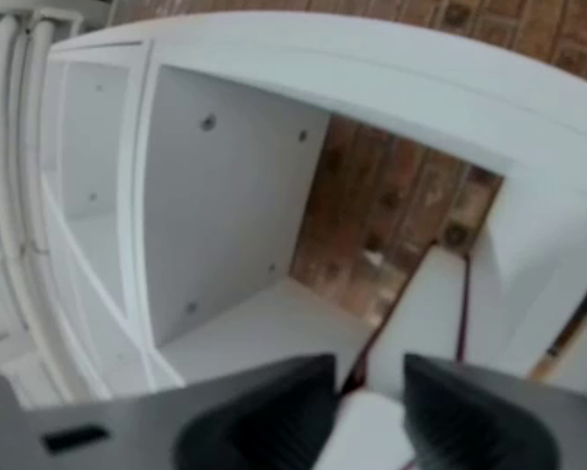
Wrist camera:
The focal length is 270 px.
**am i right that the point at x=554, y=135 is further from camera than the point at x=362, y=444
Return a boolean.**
false

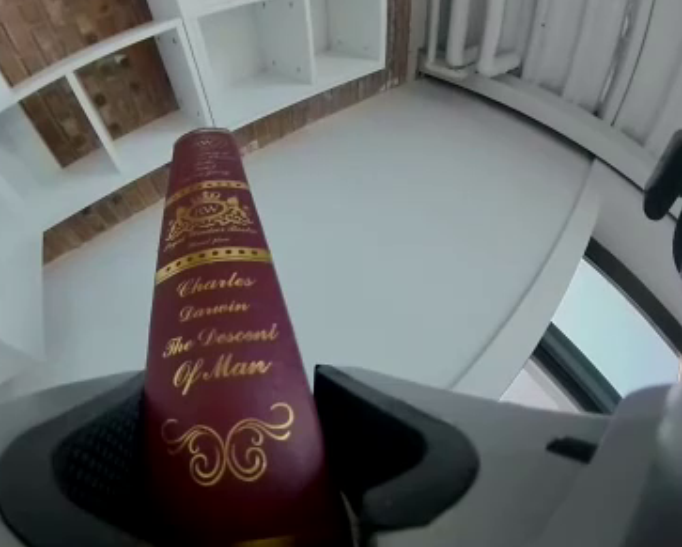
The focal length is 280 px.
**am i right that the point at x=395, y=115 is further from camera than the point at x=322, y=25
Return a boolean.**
true

